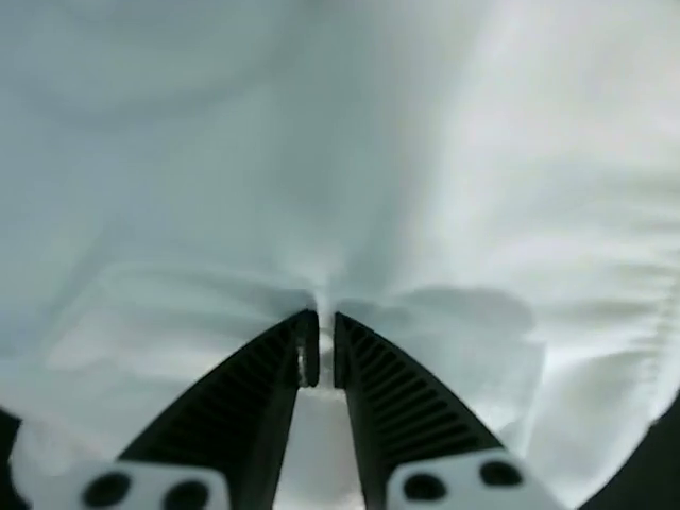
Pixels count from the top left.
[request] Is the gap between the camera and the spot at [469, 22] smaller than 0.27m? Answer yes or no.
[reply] Yes.
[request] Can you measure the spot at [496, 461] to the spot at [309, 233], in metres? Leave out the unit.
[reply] 0.071
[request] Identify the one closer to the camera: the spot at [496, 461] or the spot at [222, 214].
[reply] spot at [496, 461]
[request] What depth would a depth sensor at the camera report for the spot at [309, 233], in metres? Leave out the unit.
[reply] 0.127
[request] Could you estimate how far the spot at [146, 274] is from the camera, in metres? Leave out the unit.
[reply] 0.127
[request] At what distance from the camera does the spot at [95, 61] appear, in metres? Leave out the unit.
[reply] 0.113
